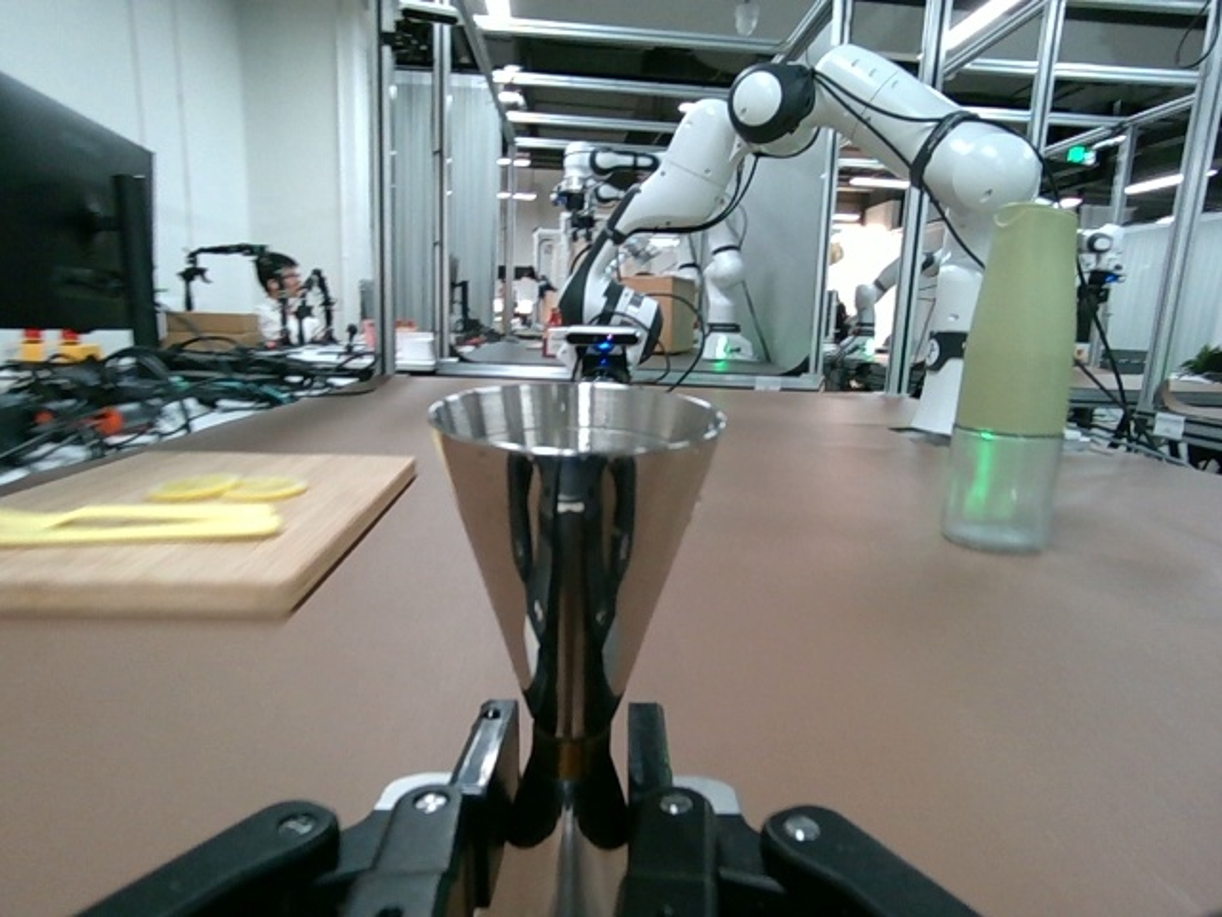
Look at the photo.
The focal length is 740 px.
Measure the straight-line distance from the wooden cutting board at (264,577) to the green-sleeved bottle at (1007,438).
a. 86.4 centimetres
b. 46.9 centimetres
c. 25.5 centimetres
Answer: b
